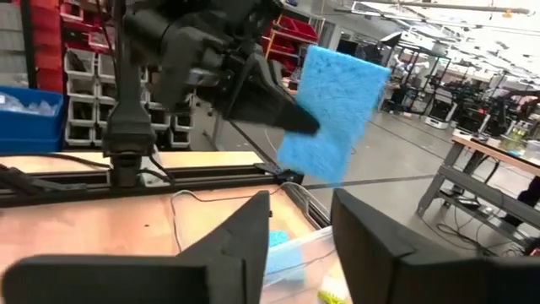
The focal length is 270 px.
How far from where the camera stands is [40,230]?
41.1 cm

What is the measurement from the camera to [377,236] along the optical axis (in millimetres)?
67

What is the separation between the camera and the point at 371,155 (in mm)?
3792

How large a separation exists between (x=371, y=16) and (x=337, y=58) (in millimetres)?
6238

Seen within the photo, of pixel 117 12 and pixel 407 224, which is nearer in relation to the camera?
pixel 117 12

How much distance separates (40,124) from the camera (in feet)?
5.324

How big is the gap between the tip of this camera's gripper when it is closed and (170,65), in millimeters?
121

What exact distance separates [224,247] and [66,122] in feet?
7.530

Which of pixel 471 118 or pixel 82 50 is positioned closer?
pixel 82 50

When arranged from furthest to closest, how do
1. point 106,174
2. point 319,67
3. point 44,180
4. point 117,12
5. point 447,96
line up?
point 447,96
point 106,174
point 44,180
point 117,12
point 319,67

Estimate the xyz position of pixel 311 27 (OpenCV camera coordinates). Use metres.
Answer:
(0.750, -2.320, 5.007)

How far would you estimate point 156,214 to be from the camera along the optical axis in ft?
1.667

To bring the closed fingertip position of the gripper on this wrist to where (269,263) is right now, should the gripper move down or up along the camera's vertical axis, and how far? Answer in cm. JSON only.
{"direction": "down", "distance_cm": 10.5}

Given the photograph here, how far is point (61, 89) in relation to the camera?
196.1cm

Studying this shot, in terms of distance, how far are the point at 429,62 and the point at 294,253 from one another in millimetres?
6280

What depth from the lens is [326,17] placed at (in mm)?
5285

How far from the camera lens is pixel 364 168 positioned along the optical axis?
3301mm

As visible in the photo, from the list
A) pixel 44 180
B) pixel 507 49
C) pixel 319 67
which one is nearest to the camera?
pixel 319 67

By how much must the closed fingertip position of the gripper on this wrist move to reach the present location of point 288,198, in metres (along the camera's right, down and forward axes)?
(0.032, 0.095, 0.574)

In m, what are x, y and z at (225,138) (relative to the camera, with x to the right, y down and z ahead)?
(-0.504, -0.162, 3.040)

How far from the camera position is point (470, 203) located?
7.987 feet

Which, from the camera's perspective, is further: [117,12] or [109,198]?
[109,198]

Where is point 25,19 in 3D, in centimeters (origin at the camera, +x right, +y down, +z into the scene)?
(-159.6, -87.4, 176.2)

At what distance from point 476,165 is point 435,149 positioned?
93.98 inches

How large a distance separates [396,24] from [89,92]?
5.752 meters

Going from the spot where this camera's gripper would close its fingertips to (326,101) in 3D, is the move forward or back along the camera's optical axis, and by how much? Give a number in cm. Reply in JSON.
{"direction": "forward", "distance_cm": 9.9}

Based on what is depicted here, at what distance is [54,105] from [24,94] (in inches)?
6.89
